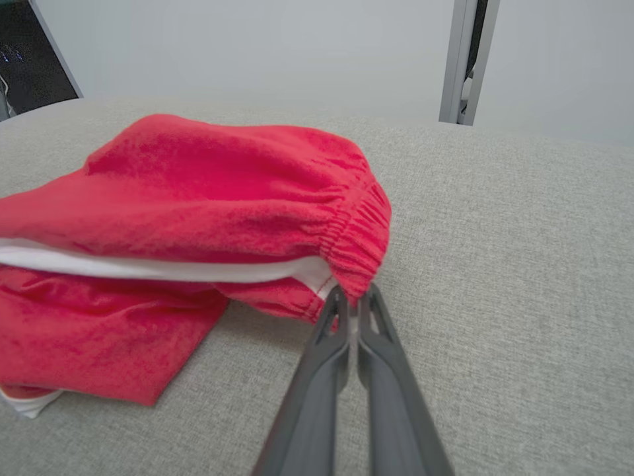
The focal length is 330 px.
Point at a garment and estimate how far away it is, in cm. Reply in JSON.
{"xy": [207, 213], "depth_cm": 10.6}
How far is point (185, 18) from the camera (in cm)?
62.5
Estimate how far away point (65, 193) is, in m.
0.14
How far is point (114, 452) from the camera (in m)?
0.12
